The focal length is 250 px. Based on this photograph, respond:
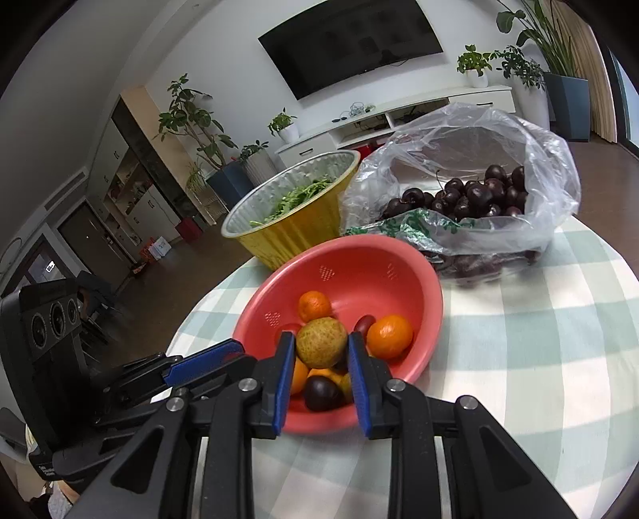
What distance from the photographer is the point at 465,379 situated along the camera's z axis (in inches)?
6.15

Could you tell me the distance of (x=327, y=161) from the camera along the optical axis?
42.7cm

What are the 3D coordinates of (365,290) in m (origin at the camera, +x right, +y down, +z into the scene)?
(0.049, 0.014, 0.265)

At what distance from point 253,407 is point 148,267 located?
461.0 centimetres

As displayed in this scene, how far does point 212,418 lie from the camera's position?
6.2 centimetres

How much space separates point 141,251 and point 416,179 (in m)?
4.580

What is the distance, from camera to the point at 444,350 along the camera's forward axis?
0.599ft

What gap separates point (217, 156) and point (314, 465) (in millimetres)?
2839

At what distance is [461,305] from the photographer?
0.666 feet

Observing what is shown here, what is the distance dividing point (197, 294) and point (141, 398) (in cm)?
184.9

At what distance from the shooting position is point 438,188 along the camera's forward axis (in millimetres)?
297

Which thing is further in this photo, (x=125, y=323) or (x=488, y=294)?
(x=125, y=323)

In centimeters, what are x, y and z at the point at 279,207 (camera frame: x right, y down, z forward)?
(-7.9, -13.4, 45.3)

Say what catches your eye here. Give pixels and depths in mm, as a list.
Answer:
- red bowl (360, 260): 255 mm
- round yellow-green fruit (321, 341): 113 mm

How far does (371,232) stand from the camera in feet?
0.905

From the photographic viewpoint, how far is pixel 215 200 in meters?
2.689

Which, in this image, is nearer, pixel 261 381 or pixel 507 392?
pixel 261 381

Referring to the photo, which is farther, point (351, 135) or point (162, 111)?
point (162, 111)
